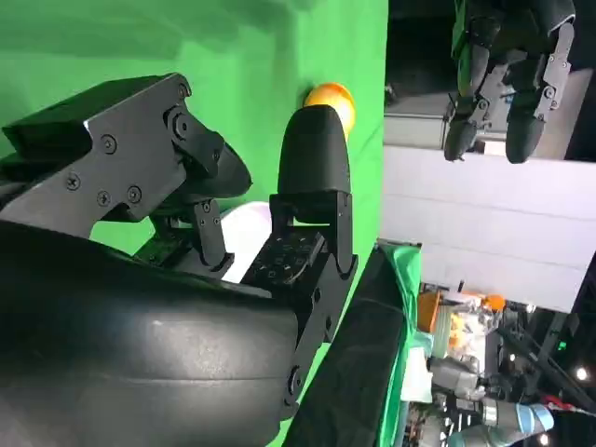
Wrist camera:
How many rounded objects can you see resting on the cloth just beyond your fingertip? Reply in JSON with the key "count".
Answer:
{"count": 1}
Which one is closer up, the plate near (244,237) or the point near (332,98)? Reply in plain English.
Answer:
That would be the plate.
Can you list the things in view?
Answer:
I can see black gripper fingers, a green cloth, a rounded orange object, a partly hidden white item, a second black gripper, a large white panel or tabletop and some background clutter.
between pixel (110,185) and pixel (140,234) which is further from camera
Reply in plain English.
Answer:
Pixel (140,234) is the more distant one.
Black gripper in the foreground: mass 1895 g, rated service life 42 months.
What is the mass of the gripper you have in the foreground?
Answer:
The gripper in the foreground has a mass of 1895 g.
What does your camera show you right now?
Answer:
A black robotic hand is held over a green-covered surface with a rounded orange object and a partly hidden white item, with another black gripper and a cluttered room beyond.
